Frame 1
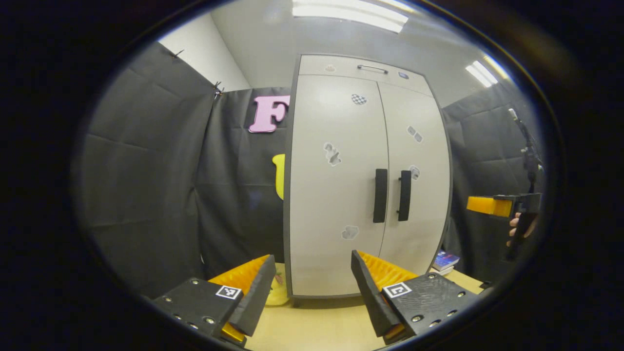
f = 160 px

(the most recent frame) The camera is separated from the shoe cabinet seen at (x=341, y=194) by 396 millimetres.
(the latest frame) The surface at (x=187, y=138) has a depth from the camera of 734 millimetres.
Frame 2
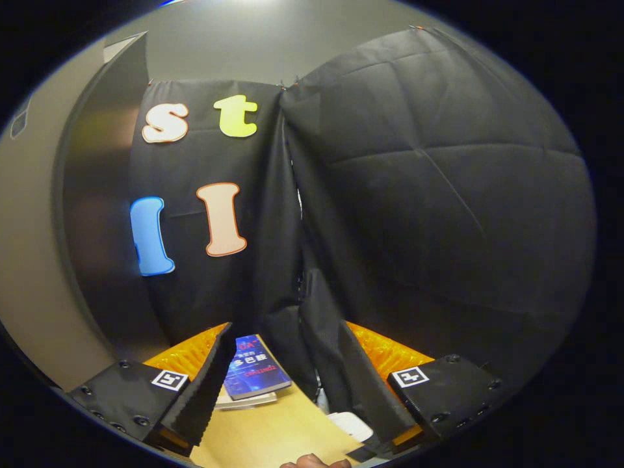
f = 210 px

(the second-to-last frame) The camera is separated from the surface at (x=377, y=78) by 429 millimetres.
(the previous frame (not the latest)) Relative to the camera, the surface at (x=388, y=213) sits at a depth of 393 millimetres.
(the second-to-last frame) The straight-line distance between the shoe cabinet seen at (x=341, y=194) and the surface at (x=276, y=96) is 1029 millimetres.
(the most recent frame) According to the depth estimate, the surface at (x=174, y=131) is 522 millimetres from the camera.
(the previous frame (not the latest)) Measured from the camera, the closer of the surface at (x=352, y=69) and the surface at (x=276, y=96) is the surface at (x=352, y=69).
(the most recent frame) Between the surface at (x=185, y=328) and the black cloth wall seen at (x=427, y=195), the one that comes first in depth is the black cloth wall seen at (x=427, y=195).
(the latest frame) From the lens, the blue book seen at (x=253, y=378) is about 371 millimetres away.
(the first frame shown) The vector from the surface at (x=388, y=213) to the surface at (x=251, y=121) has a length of 1030 millimetres.
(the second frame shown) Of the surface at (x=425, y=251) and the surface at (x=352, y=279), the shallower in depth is the surface at (x=425, y=251).
